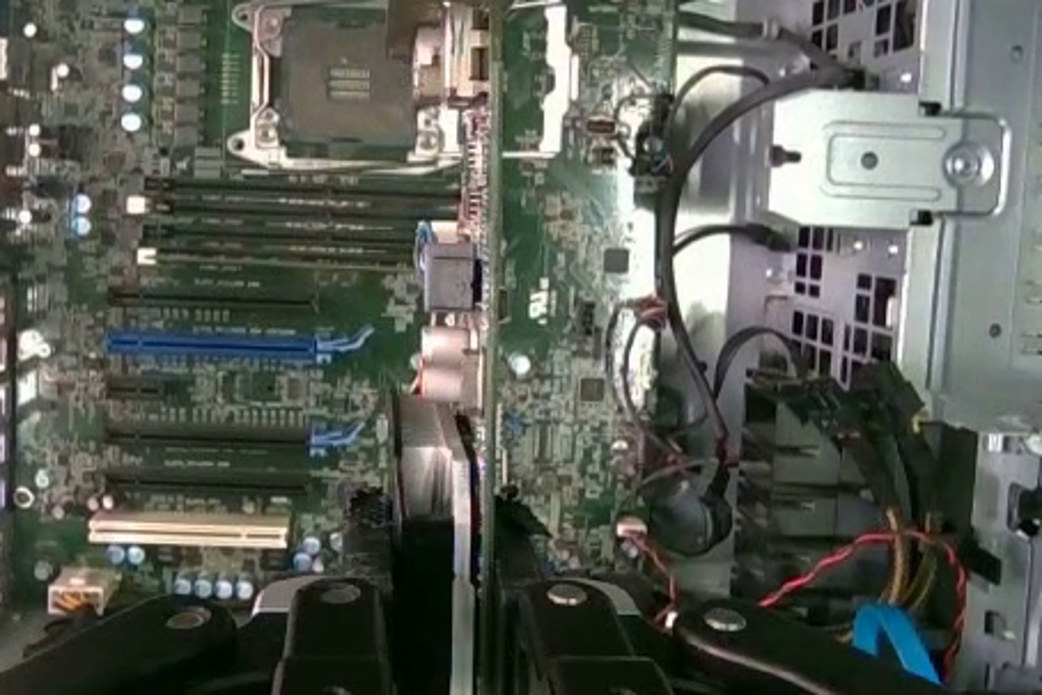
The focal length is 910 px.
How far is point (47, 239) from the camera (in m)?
0.393
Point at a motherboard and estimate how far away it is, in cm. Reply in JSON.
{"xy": [237, 193], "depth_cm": 39.3}
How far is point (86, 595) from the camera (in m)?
0.378
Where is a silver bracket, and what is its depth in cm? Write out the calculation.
Location: (864, 161)
Edge pixels: (774, 160), (1004, 160)
Apparent size = 1004 - 774 = 230 px
True size ≈ 8.4 cm
Distance from the camera = focal length × true size / apparent size = 910 × 8.4 / 230 = 33.2 cm
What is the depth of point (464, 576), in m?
0.126
